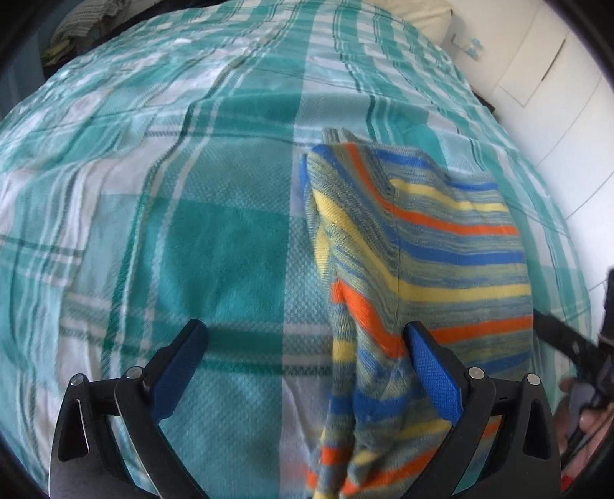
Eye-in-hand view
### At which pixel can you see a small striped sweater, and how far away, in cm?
column 441, row 245, 14.0 centimetres

